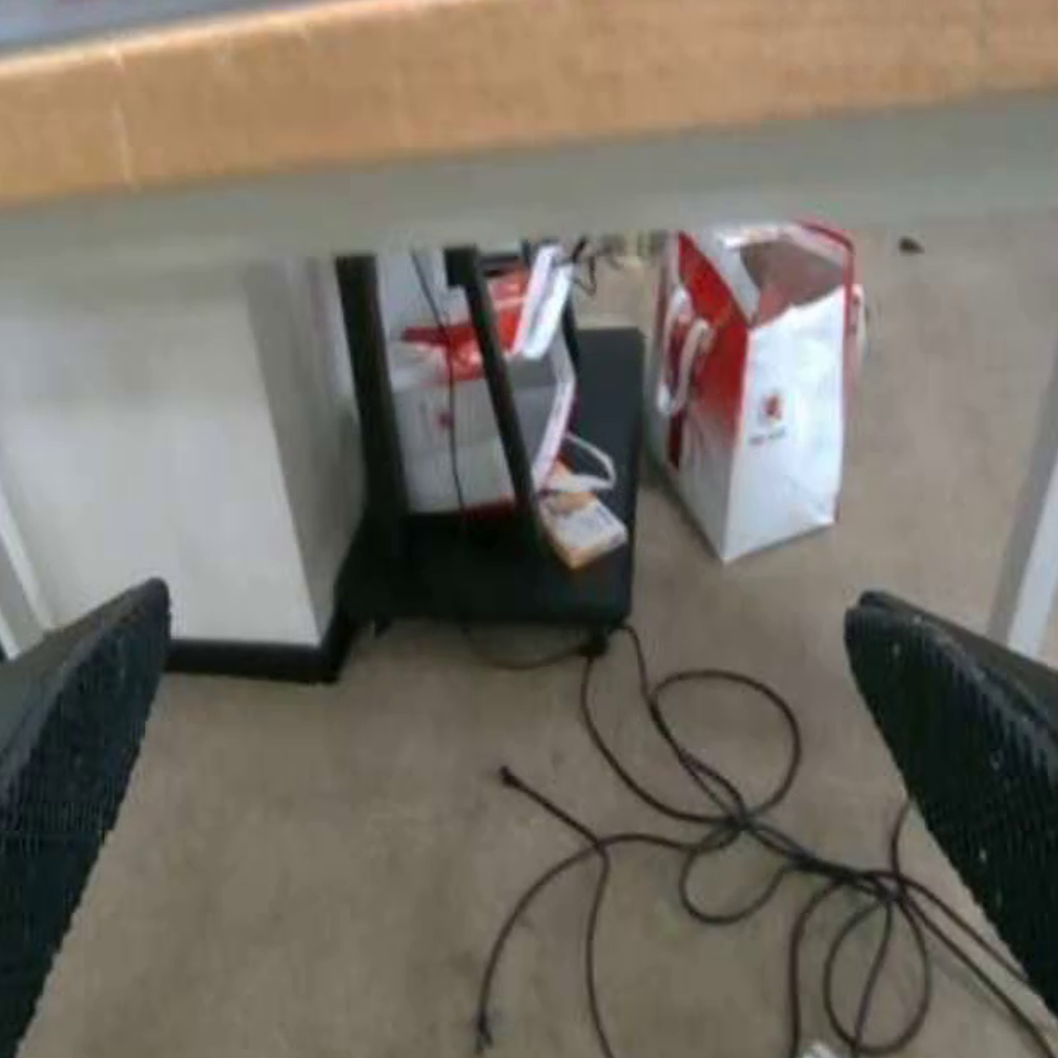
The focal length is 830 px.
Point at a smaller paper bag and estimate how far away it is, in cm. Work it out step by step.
Position in the image: (766, 382)
Edges: (649, 384), (848, 397)
Span in pixels = √((848 - 649)² + (397 - 384)²) = 199 px
Physical span ≈ 28.7 cm
Depth = focal length × physical span / span in pixels = 830 × 28.7 / 199 = 119.7 cm
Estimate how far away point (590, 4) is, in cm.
13.9
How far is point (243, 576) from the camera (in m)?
1.125
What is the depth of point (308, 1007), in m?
0.854
